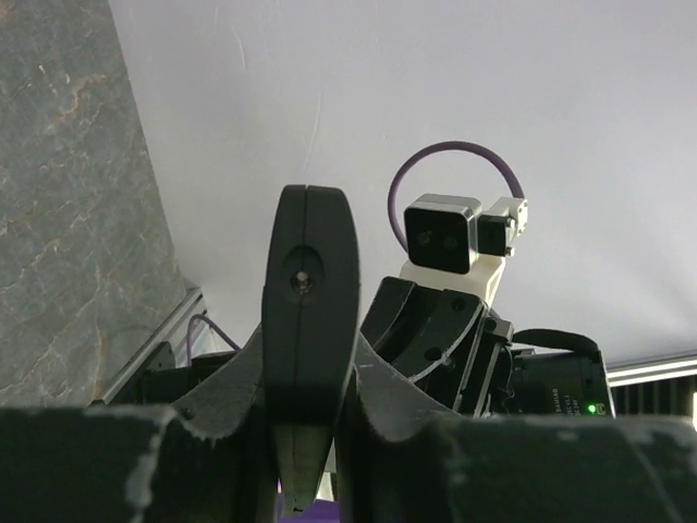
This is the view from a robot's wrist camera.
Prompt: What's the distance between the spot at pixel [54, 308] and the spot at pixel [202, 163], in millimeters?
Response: 413 millimeters

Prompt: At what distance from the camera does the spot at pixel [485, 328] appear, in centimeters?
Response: 26.3 centimeters

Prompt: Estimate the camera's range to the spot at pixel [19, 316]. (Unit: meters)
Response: 0.359 meters

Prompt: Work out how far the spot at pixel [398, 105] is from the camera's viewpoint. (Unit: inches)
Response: 29.9 inches

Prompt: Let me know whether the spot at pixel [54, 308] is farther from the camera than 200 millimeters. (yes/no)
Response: Yes

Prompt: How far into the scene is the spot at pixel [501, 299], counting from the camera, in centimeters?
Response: 86.0 centimeters

